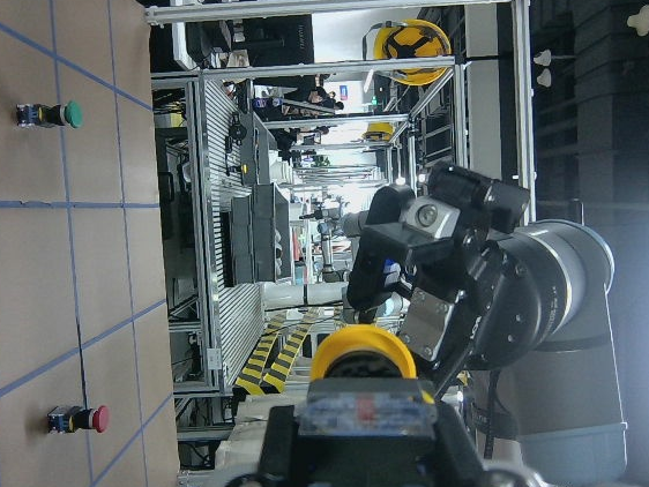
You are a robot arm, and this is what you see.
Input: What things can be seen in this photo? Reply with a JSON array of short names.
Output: ["robot arm", "gripper", "green push button", "red push button", "brown surface with blue lines", "metal frame", "yellow hard hat", "dark grey bins", "yellow and black striped tape"]
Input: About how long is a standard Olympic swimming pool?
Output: 50 metres
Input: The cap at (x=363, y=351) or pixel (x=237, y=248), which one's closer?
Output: The cap at (x=363, y=351)
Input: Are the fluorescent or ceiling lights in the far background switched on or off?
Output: The lights in the far background are switched on.
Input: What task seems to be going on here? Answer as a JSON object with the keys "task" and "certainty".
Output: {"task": "a robot arm working at a surface with a red and a green push button, perhaps to press or pick up one of them", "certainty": "low"}
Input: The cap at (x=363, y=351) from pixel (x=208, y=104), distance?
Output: Approximately 6.5 feet
